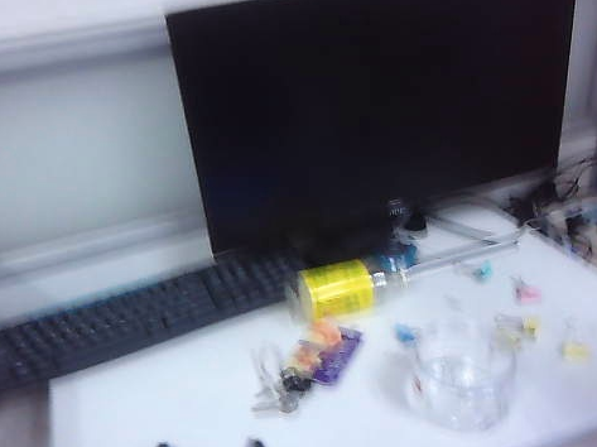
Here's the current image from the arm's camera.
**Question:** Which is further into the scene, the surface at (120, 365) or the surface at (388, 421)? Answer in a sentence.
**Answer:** Of the surface at (120, 365) and the surface at (388, 421), the more distant from the viewpoint is the surface at (120, 365).

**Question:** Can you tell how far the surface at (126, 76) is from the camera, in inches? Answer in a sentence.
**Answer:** Seen from the camera, the surface at (126, 76) lies at a depth of 28.8 in.

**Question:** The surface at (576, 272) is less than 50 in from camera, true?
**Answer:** yes

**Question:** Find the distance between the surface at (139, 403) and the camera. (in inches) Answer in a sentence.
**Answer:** The distance from the camera to the surface at (139, 403) is 25.8 in.

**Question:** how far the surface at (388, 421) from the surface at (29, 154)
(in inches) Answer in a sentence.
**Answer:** Between the surface at (388, 421) and the surface at (29, 154), the distance is 21.6 in.

